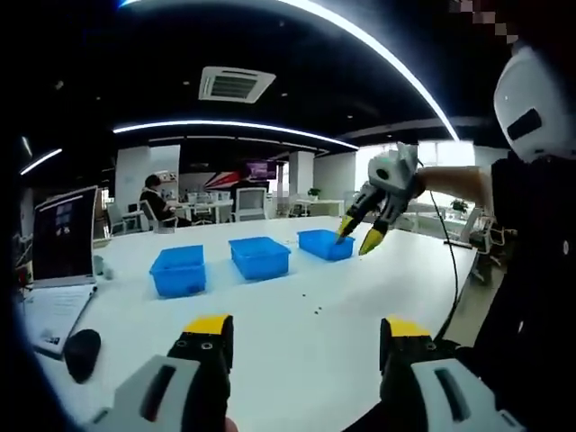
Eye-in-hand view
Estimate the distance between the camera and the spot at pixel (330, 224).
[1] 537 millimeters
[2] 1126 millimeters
[2] 1126 millimeters
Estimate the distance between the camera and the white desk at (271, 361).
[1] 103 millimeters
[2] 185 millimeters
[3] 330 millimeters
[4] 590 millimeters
[2] 185 millimeters
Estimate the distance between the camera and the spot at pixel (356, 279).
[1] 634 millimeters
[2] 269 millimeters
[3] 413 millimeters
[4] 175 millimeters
[3] 413 millimeters
